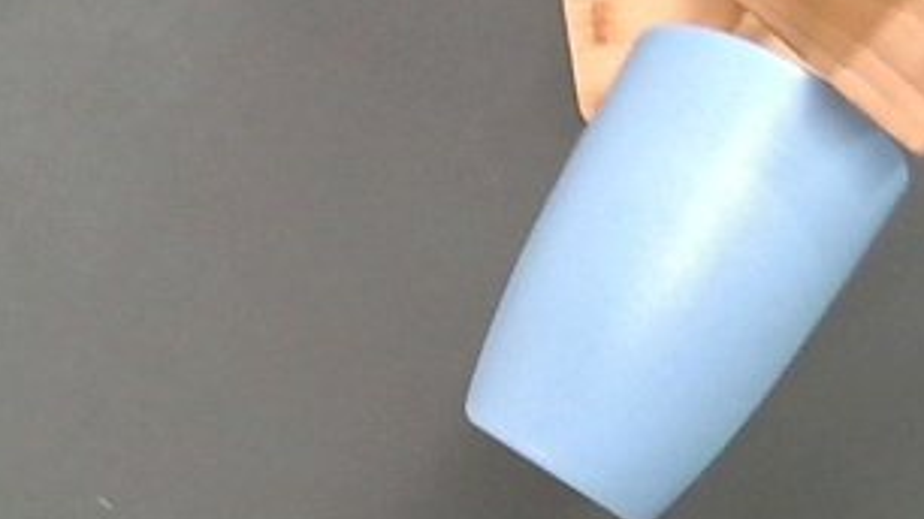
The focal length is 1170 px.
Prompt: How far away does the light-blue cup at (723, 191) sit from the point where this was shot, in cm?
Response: About 26.1 cm

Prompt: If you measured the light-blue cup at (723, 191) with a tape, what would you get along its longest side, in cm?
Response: About 10.6 cm

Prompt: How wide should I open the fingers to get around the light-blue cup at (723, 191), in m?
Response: About 0.069 m

